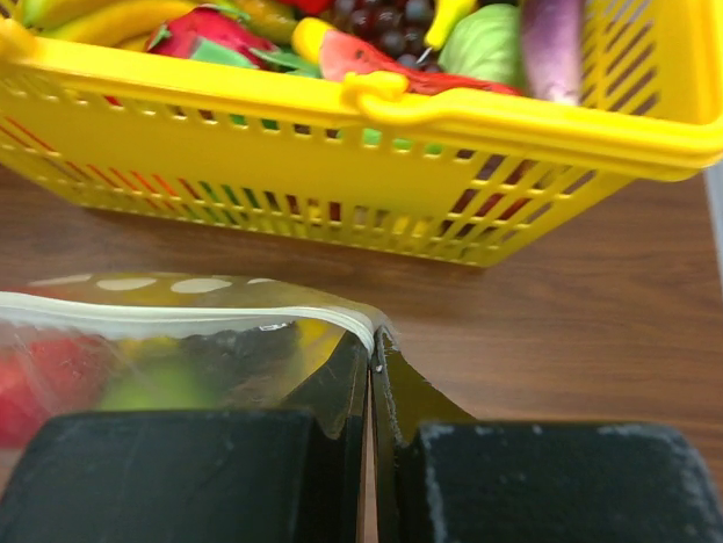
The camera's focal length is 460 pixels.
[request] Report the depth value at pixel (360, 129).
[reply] Depth: 21.1 cm.
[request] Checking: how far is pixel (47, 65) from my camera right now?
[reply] It's about 18.1 cm away.
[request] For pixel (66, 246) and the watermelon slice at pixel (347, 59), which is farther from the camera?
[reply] I'd go with pixel (66, 246).
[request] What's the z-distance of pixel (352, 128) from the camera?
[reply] Somewhere near 21.0 cm.
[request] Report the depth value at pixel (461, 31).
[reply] Roughly 34.3 cm from the viewpoint.
